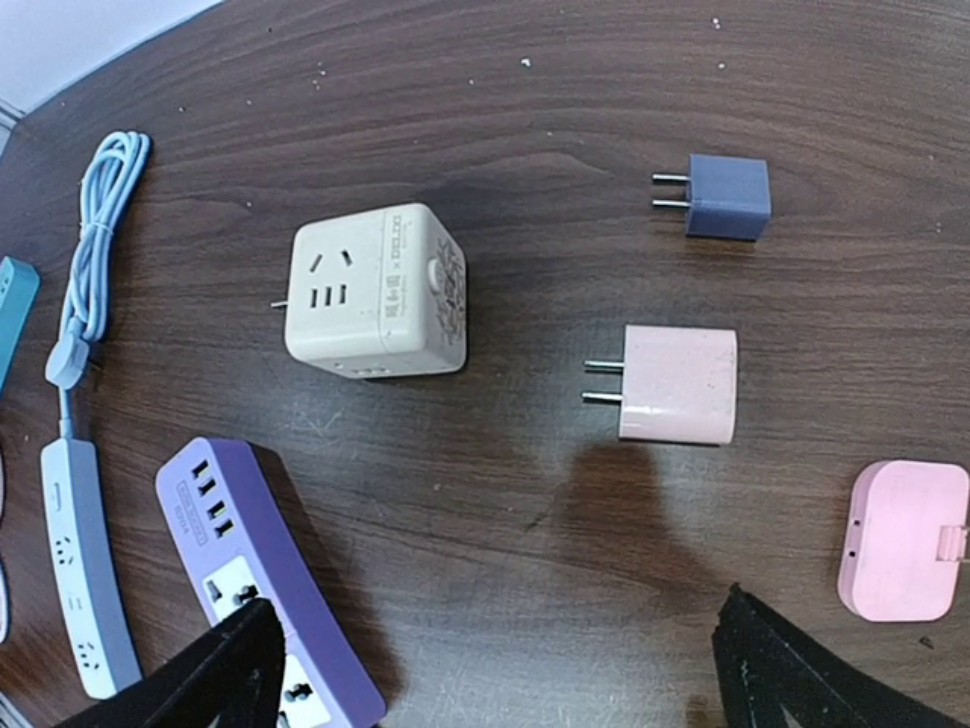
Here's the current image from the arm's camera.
- Am I closer to the pale pink adapter at pixel (678, 395) or to the grey adapter at pixel (725, 200)?
= pale pink adapter
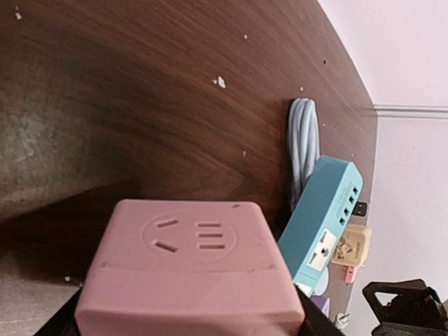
- Am I closer to the pink cube or to the teal power strip?
= pink cube
